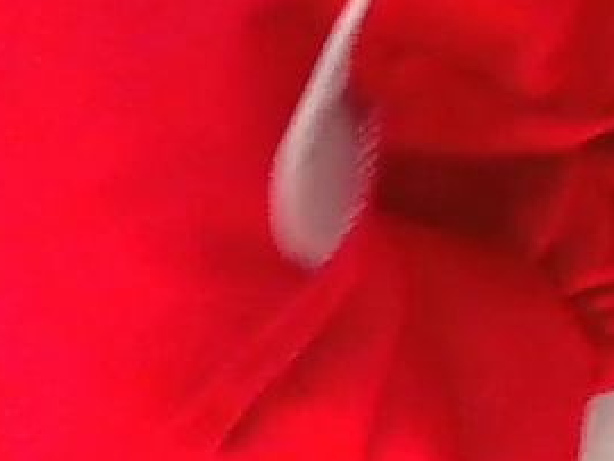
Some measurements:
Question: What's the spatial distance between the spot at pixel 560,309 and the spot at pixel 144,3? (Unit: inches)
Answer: ~4 inches

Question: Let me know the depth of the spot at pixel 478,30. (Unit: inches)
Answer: Roughly 5 inches from the viewpoint.

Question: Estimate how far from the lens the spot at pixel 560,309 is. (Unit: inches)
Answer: Around 7 inches.

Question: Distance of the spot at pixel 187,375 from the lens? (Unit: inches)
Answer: The camera is 5 inches from the spot at pixel 187,375.

